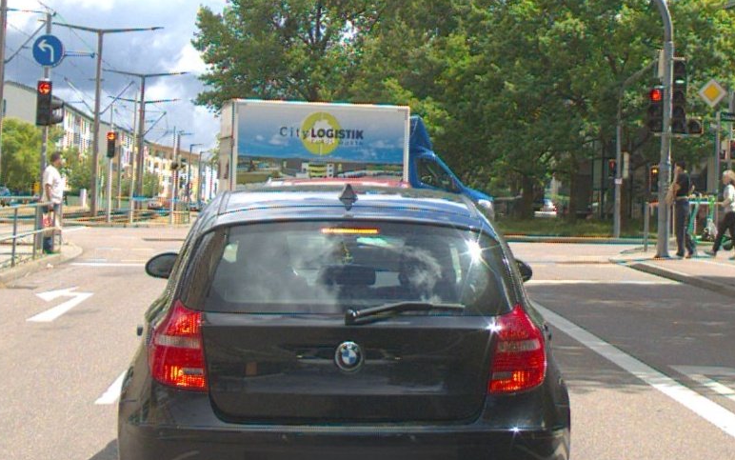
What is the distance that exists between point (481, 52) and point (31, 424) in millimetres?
59728

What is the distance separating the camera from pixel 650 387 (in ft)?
37.1

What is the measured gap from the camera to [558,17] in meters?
60.3

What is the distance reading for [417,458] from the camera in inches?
206

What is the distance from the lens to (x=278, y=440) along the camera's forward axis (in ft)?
17.2

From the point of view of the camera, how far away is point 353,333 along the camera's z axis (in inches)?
209

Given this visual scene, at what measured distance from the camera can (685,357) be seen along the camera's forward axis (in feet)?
43.8

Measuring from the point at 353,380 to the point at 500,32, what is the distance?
181 feet

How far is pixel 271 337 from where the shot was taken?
5337mm

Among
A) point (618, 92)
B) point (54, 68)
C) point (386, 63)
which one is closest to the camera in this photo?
point (54, 68)

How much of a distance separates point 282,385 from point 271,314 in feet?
0.78

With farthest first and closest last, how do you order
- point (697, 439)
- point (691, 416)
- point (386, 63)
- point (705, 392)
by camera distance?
1. point (386, 63)
2. point (705, 392)
3. point (691, 416)
4. point (697, 439)

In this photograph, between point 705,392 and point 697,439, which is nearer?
point 697,439

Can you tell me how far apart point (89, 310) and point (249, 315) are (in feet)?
38.2

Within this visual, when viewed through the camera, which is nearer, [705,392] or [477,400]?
[477,400]

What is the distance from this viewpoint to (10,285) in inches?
812

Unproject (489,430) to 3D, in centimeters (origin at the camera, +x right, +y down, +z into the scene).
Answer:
(42, 66, 535)

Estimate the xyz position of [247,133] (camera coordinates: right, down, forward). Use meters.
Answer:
(-2.94, -2.24, 37.45)

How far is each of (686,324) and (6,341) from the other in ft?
23.4

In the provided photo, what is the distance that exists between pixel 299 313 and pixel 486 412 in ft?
2.39

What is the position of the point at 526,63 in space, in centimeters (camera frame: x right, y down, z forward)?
(672, -669, 6447)

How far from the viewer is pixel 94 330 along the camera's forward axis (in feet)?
48.4

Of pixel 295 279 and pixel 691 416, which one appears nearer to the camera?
pixel 295 279
